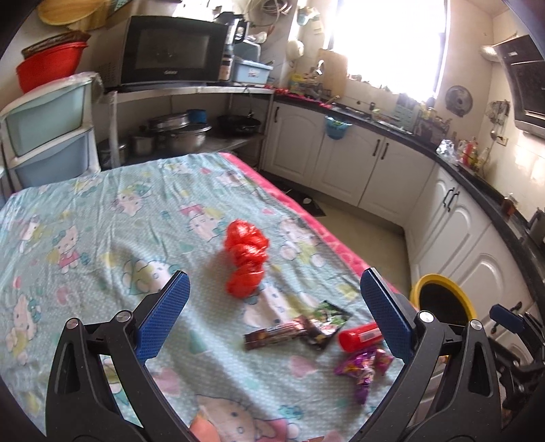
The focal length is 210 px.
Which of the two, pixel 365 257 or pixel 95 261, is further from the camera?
pixel 365 257

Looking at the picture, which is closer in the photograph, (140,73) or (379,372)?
(379,372)

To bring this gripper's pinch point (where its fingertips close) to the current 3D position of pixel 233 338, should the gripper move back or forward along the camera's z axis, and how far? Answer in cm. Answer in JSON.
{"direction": "forward", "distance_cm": 9.3}

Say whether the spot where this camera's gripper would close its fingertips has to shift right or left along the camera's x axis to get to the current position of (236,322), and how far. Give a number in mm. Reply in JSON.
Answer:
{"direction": "left", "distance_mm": 46}

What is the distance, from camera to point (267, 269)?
0.33 m

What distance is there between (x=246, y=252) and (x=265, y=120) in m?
1.42

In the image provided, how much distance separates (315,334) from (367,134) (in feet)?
4.45

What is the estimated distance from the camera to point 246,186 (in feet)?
1.69

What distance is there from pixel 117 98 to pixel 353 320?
2.677 ft

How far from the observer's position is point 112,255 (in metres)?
0.27

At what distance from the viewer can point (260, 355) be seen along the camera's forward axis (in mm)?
211

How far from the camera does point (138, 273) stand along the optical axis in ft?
0.84

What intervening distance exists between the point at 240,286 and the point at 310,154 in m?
1.39

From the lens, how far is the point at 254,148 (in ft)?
5.29

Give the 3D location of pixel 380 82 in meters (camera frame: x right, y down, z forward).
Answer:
(0.989, -1.223, 1.445)

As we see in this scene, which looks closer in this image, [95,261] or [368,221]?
[95,261]

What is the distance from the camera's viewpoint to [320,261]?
361 millimetres

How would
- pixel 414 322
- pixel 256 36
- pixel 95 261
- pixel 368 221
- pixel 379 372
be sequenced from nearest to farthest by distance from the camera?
pixel 414 322
pixel 379 372
pixel 95 261
pixel 256 36
pixel 368 221

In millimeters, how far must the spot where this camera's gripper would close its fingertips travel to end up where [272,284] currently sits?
187

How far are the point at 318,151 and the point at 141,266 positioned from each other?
1.41 metres

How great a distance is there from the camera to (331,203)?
63.86 inches

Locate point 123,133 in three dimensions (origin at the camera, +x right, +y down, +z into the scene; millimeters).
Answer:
(-769, -428, 819)

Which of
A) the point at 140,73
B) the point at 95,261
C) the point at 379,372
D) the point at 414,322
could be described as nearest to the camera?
the point at 414,322

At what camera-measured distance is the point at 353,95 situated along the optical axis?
1590mm

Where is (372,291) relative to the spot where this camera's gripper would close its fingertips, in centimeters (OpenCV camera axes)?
(5.1, 0.4, -3.7)

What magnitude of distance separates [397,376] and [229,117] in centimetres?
159.8

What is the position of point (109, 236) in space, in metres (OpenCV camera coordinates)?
(-0.293, 0.037, 0.293)
